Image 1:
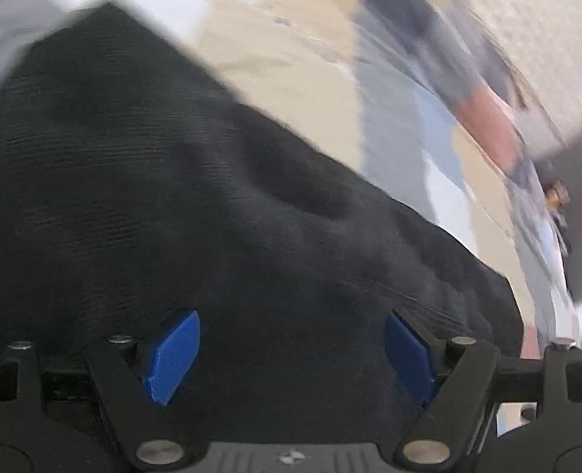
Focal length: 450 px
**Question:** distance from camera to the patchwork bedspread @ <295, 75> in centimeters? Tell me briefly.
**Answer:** Estimated at 51.4 centimeters.

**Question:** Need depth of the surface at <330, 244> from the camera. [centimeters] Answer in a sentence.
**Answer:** It's roughly 28.9 centimeters from the lens.

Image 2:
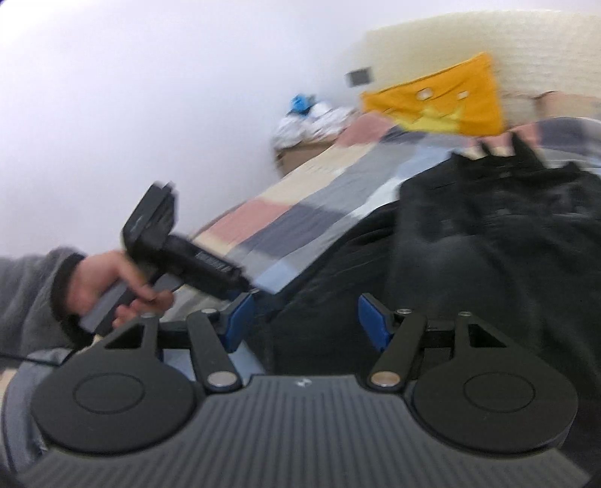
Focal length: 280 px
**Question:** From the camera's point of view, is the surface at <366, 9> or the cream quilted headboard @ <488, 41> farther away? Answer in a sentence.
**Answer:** The surface at <366, 9> sits farther back.

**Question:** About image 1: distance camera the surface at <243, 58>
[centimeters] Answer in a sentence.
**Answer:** It's about 45.5 centimeters away.

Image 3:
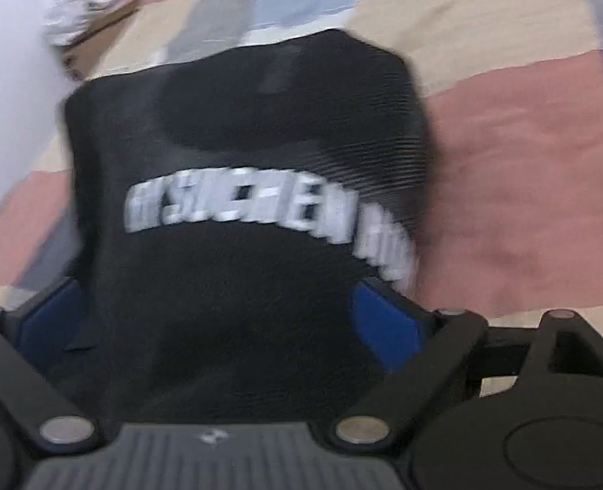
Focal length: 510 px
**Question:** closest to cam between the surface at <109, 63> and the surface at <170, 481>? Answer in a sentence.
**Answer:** The surface at <170, 481> sits closer.

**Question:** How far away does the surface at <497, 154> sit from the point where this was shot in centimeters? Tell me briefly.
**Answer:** 29.8 centimeters from the camera.

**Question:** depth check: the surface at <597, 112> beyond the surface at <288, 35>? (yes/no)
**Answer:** No

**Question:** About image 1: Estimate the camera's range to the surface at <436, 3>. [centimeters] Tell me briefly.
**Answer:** Around 95.0 centimeters.

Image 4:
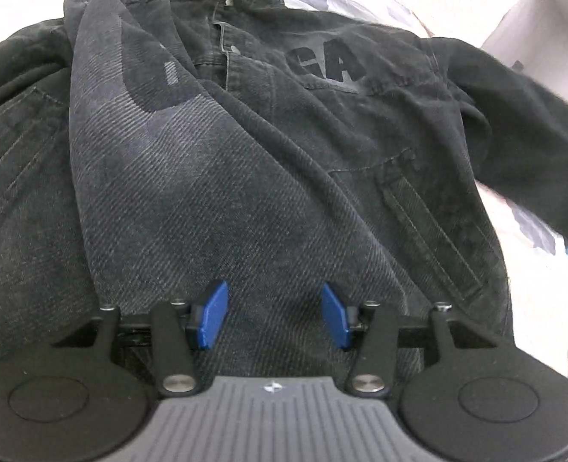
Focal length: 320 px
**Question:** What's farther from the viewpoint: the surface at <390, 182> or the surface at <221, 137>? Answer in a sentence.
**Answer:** It would be the surface at <390, 182>.

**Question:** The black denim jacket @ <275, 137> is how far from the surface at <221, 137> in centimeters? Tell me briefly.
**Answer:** ~4.2 centimeters

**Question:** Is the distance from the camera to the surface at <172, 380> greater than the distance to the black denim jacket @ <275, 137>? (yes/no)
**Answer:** No

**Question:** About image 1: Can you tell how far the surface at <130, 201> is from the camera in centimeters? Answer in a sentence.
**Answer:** It's roughly 20.5 centimeters from the lens.

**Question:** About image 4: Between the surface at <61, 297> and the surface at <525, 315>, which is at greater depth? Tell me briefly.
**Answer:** Probably the surface at <525, 315>.

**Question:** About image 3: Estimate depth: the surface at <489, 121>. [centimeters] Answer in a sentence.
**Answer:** I'd estimate 31.5 centimeters.

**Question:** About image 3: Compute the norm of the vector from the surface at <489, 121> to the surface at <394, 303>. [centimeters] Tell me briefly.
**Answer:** Best guess: 24.3 centimeters.

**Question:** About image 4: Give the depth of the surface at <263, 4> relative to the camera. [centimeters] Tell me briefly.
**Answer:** Approximately 39.4 centimeters.

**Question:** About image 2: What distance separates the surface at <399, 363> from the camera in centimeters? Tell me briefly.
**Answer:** Around 6.2 centimeters.

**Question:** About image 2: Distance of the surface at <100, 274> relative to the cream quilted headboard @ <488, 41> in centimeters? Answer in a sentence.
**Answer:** That's roughly 136.1 centimeters.

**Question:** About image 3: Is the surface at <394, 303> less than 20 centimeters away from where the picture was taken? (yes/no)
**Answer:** Yes

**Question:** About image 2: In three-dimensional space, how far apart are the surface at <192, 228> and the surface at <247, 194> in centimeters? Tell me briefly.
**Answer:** 35.6 centimeters or so.

